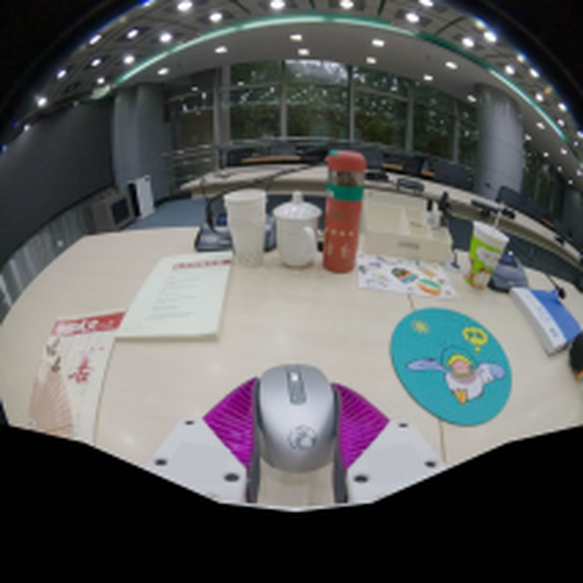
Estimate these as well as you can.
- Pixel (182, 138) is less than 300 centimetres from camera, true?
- no
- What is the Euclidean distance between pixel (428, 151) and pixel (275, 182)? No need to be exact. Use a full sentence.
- A string stretched from pixel (428, 151) to pixel (275, 182) would measure 467 centimetres.
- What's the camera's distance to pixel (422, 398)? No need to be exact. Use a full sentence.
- The range from the camera to pixel (422, 398) is 23 centimetres.
